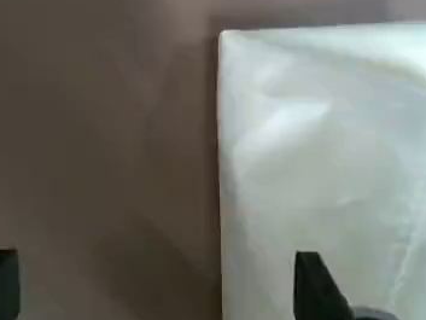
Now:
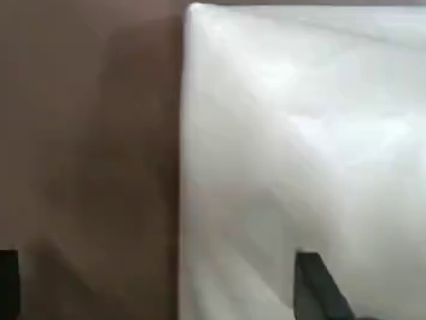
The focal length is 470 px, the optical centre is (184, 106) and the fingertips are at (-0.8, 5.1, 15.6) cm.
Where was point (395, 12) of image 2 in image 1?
[355, 30]
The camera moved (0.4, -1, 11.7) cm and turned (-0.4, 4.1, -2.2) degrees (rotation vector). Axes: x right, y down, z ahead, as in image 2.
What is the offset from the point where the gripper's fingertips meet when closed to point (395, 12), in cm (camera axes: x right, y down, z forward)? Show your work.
Match in image 1: (355, 30)
Lens distortion: small
Corrected for the turn = (355, 30) rotated by (0.4, -4.1, 2.2) degrees = (321, 34)
Disparity in x = 321 − 395 = -74 px
Pixels from centre = 321 − 184 = 137 px
Depth = (focal length × move right − pixels from centre × move ahead) / disparity = (470 × 0.4 − 137 × 11.7) / (-74) = (188 − 1602.9) / (-74) = -1414.9 / (-74) = 19.1 cm
Right of the camera = (x − centre x) × depth / focal length = (395 − 184) × 19.1 / 470 = 8.6 cm
Down from the camera = (y − centre y) × depth / focal length = (12 − 106) × 19.1 / 470 = -3.8 cm
Offset = (right, down, depth) − fingertips = (8.6, -3.8, 19.1) − (-0.8, 5.1, 15.6) = (9.4, -8.9, 3.5) cm
Between the fingers? no
